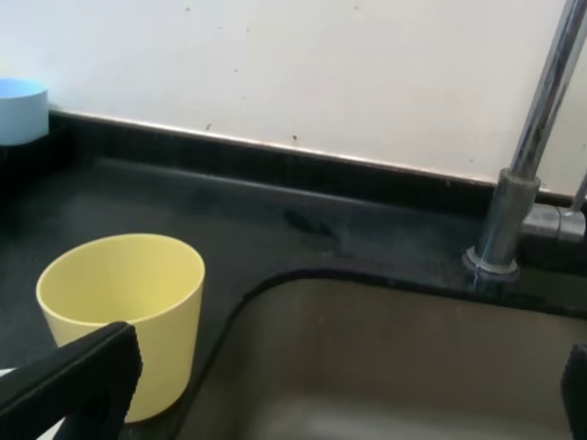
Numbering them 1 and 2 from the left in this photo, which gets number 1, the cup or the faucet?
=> the cup
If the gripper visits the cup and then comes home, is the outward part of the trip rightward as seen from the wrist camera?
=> no
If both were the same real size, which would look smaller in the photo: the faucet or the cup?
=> the faucet
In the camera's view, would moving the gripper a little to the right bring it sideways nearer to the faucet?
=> yes
